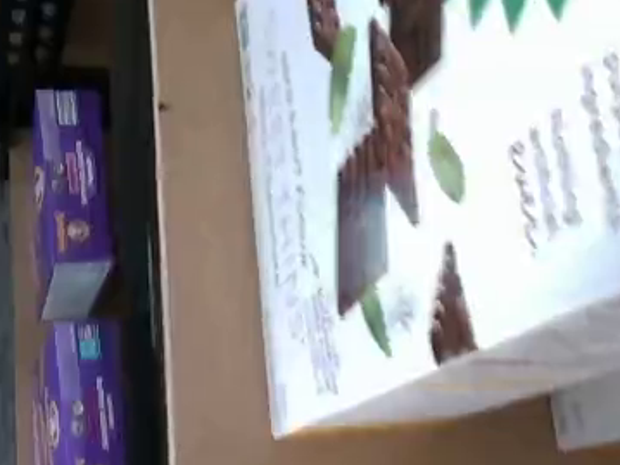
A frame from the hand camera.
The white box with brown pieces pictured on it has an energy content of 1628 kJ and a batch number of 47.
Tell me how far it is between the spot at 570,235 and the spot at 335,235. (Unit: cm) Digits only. 9.5
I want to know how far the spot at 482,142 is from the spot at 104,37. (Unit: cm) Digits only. 89.3
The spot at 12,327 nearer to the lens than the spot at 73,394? No
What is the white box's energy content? 1628 kJ
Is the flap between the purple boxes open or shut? The flap is open and sticking out.
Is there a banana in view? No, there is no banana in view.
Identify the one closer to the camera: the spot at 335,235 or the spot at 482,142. spot at 482,142
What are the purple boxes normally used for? Packaging a product
